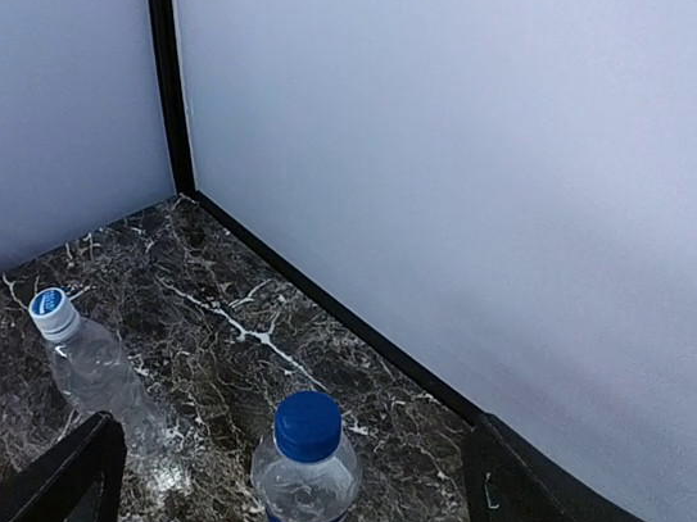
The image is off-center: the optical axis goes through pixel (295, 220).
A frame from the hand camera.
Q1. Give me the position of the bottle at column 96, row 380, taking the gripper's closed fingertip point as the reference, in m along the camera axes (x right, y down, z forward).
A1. [-0.146, 0.066, 0.194]

